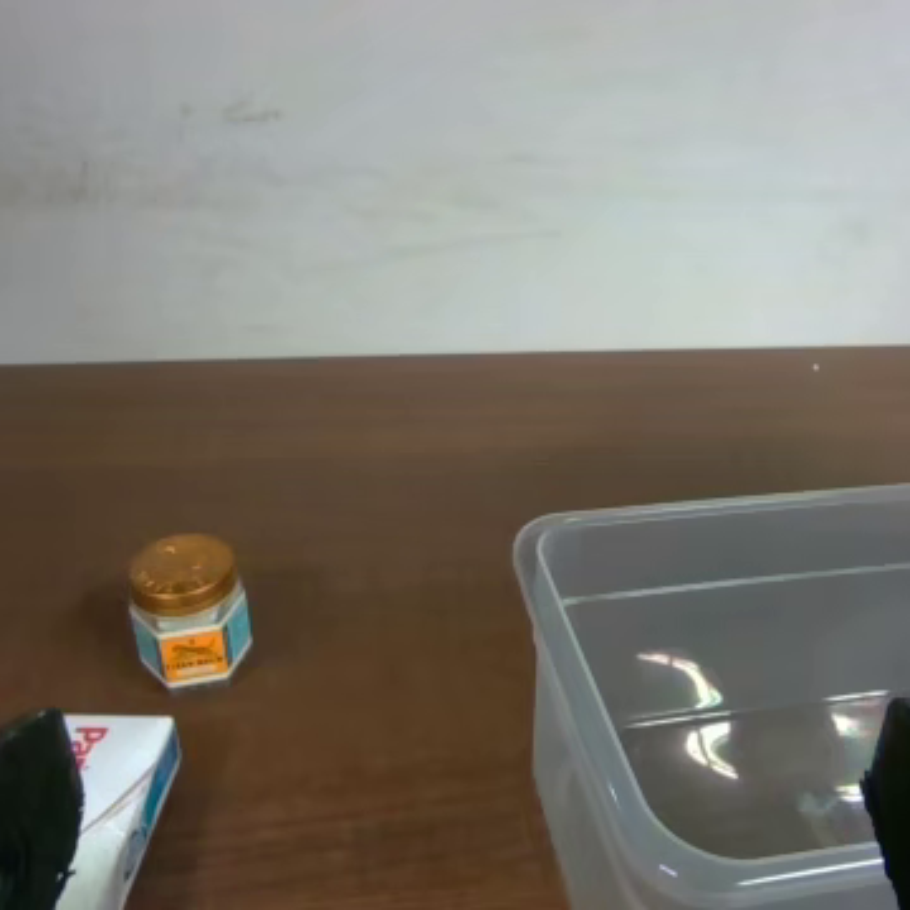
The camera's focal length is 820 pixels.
measured depth of the small jar @ (190,607) ... 12 inches.
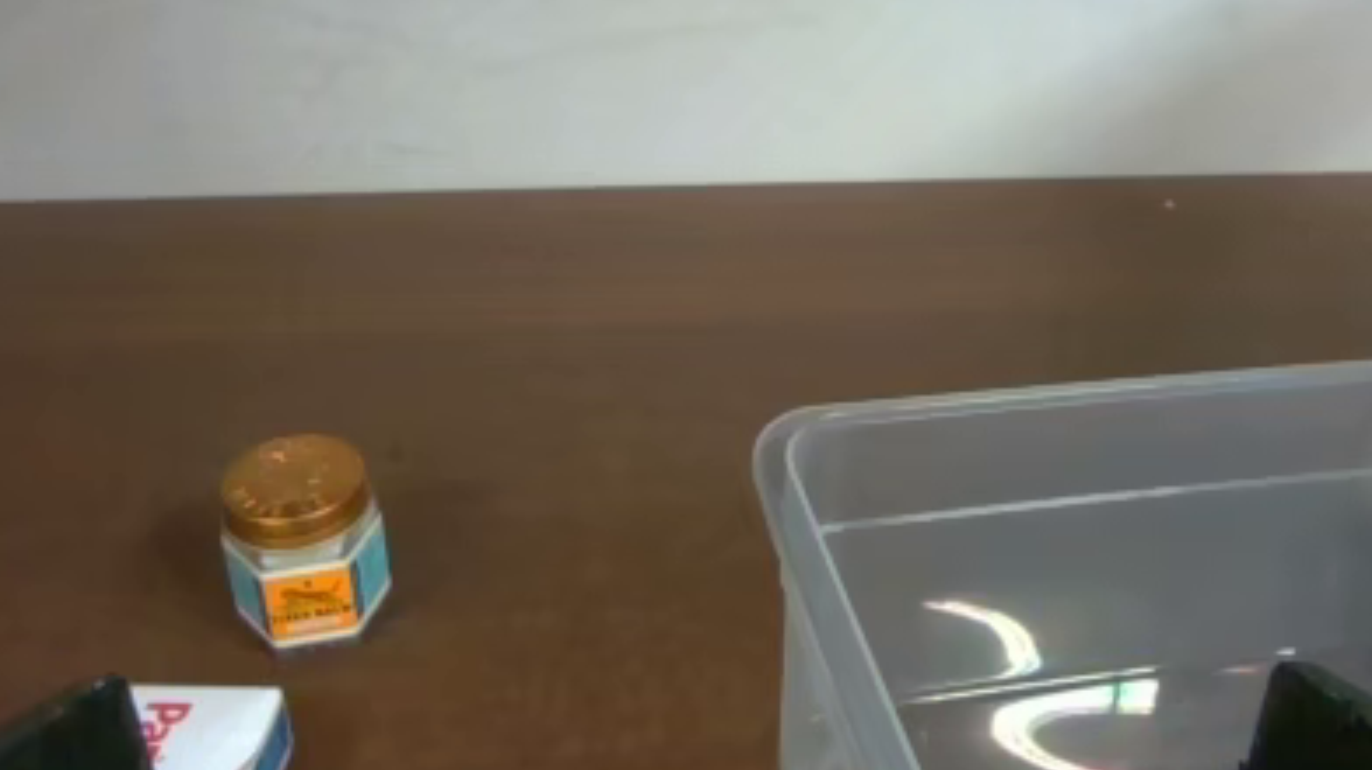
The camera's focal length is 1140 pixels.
measured depth of the container @ (1069,551) ... 12 inches.
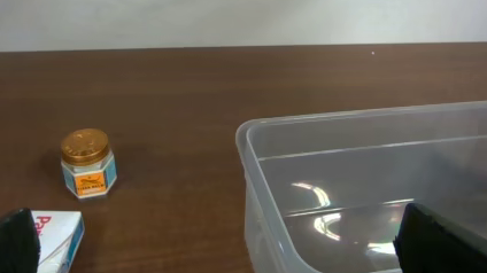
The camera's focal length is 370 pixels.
measured depth of the container @ (339,166) ... 12 inches.
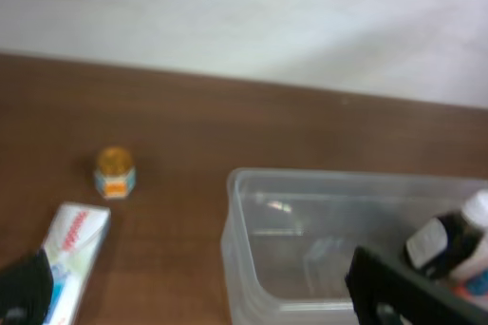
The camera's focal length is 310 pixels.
measured depth of the small jar @ (114,172) ... 13 inches.
